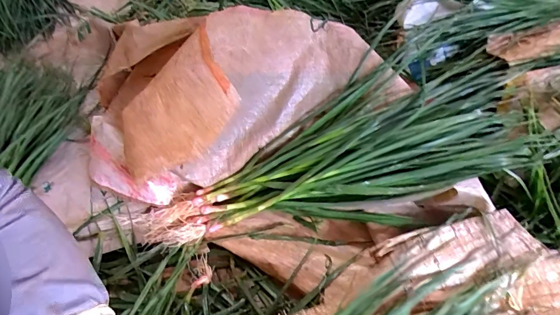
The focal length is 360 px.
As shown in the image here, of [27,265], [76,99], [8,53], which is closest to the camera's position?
[27,265]

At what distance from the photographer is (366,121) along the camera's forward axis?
64.0cm

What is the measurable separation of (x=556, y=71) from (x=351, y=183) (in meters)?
0.477

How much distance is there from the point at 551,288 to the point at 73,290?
2.104 ft

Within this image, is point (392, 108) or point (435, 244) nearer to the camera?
point (435, 244)

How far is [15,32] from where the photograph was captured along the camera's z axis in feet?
3.177

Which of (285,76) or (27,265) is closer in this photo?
(27,265)

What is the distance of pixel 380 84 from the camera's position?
66.2cm

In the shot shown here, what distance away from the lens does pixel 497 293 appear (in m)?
0.550

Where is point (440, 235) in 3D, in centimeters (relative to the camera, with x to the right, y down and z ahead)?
(25.9, 12.6, 58.7)

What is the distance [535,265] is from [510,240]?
0.162ft

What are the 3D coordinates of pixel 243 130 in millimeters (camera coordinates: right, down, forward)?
(-67, -50, 668)

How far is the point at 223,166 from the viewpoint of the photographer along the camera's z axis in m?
0.664

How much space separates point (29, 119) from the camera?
2.564 ft

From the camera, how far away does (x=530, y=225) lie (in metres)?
0.607

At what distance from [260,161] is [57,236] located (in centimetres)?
39.6

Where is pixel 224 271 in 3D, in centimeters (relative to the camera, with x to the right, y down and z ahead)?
(-9.2, 19.0, 60.5)

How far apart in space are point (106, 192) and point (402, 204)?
526 mm

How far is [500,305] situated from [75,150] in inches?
31.58

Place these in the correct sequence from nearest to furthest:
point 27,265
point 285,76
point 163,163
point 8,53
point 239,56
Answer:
1. point 27,265
2. point 163,163
3. point 239,56
4. point 285,76
5. point 8,53

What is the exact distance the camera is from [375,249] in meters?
0.576

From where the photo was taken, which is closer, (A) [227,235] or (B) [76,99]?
(A) [227,235]

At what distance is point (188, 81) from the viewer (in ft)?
1.532
